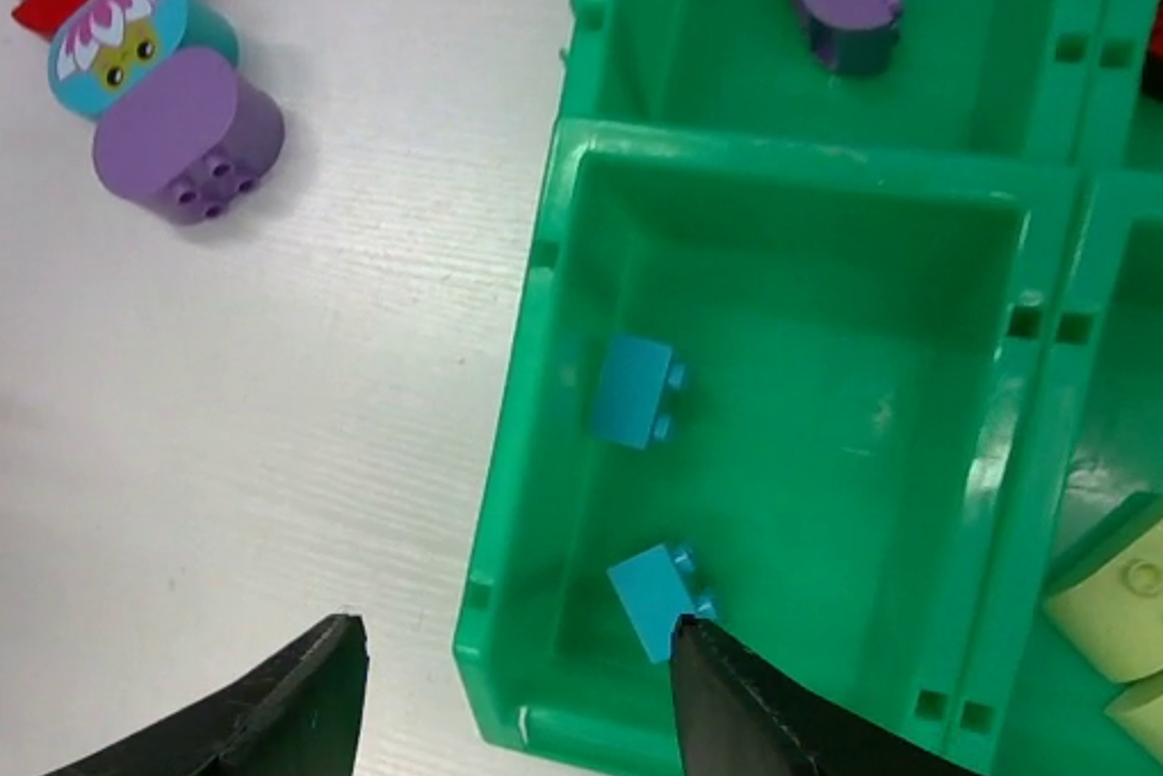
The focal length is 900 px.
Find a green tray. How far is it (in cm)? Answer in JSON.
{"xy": [879, 263], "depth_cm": 25.1}
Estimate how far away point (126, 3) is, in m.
0.316
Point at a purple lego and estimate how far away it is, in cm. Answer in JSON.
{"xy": [190, 138], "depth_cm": 30.9}
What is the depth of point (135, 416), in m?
0.351
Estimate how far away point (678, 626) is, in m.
0.149
